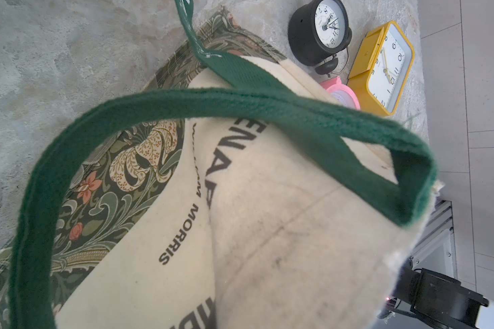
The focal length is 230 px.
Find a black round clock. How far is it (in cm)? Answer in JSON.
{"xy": [320, 33], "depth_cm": 36.9}
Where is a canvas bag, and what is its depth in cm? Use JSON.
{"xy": [347, 211], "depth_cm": 6.9}
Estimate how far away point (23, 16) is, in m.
0.229
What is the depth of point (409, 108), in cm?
58.7
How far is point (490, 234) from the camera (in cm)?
60.3
